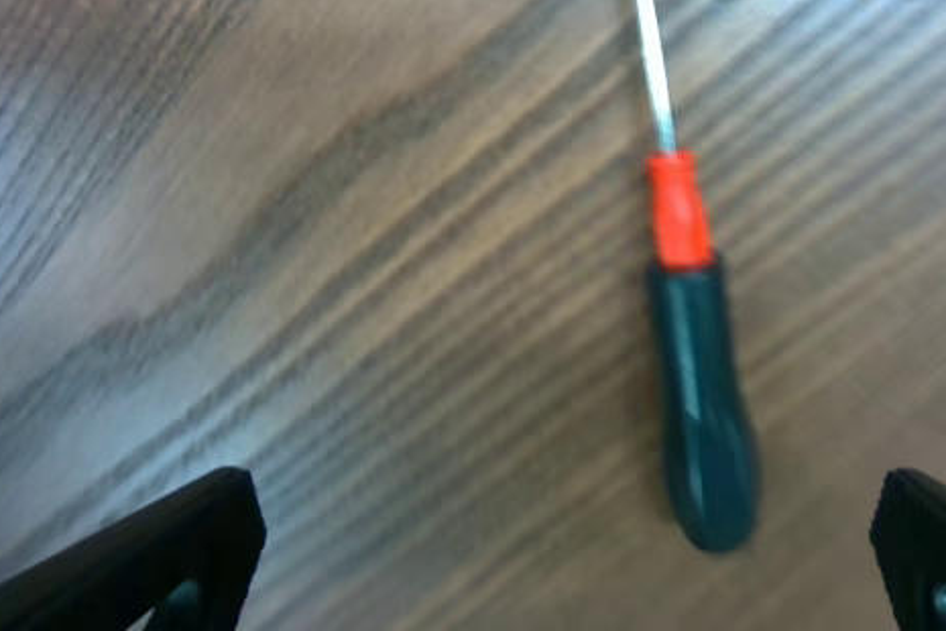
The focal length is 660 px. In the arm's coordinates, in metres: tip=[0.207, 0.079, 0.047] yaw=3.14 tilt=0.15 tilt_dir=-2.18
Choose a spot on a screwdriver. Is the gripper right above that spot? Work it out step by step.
Screwdriver: at (708, 448)
Where the gripper would land: (545, 321)
Offset right in the picture ~ 0.036 m
Offset up in the picture ~ -0.025 m
Picture right, in the arm's axes = (cos(yaw), sin(yaw)) = (cos(3.14), sin(3.14)) = (-1.000, 0.002)
Picture up, in the arm's axes = (-sin(yaw), cos(yaw)) = (-0.002, -1.000)
Move = offset right * picture right + offset up * picture up = 0.036 * (-1.000, 0.002) + (-0.025) * (-0.002, -1.000) = (-0.036, 0.025) m
Goal = tip + move = (0.207, 0.079) + (-0.036, 0.025) = (0.171, 0.104) m
Length of the move = sqrt((-0.036)**2 + 0.025**2) = 0.044 m
Lined up (within 0.02 m)? 0.044 >= 0.02, so no
